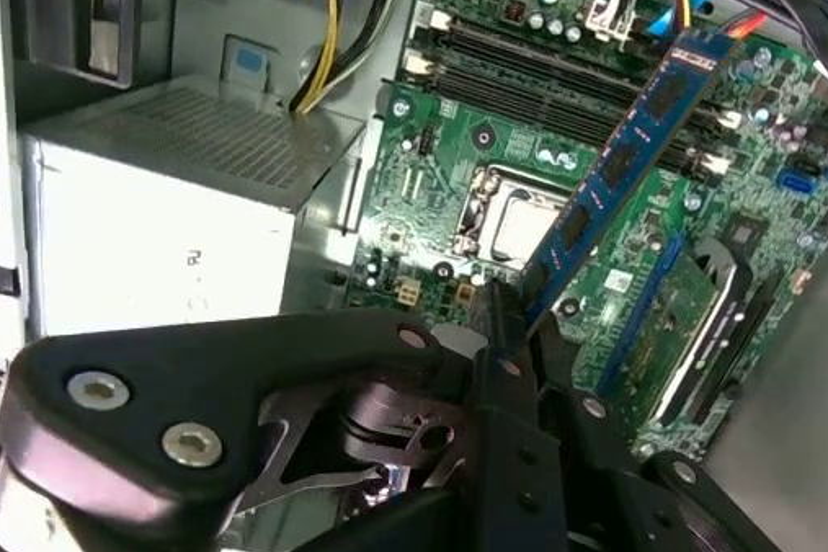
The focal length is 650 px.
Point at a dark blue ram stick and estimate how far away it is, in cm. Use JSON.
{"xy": [698, 54], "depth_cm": 13.1}
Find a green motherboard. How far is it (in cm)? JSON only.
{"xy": [511, 89], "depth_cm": 30.5}
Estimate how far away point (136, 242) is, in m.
0.204
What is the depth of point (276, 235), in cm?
20.3
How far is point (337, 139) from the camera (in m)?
0.288
